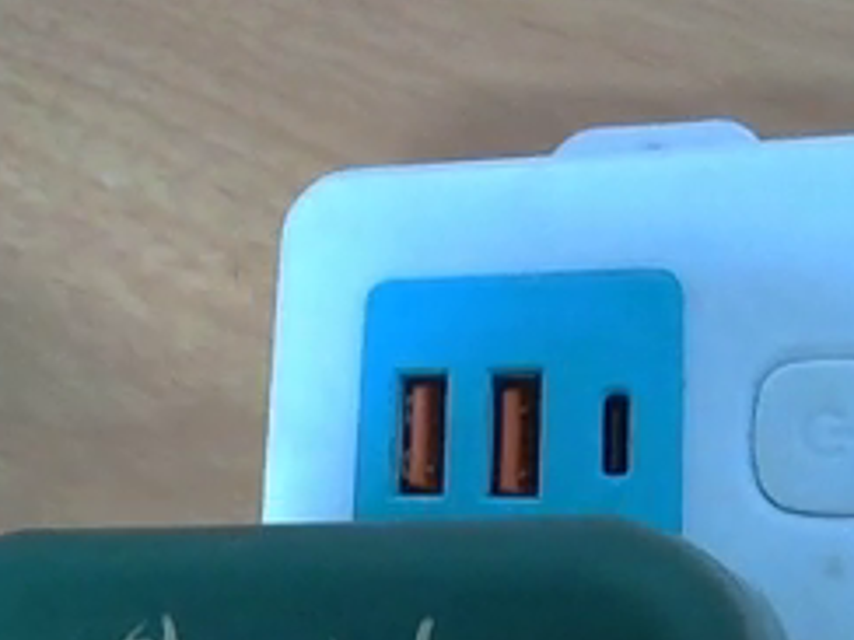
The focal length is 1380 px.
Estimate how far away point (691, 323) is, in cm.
13.7
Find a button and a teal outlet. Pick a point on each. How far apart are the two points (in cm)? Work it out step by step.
Button: at (834, 421), depth ~ 13.0 cm
Teal outlet: at (523, 393), depth ~ 14.1 cm
Offset across the image ~ 2.8 cm
Depth offset = 14.1 - 13.0 = 1.1 cm
Total distance = sqrt(offset across the image**2 + depth offset**2) = sqrt(2.8**2 + 1.1**2) = 3.0 cm
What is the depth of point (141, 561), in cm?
8.6
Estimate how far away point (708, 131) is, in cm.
15.4
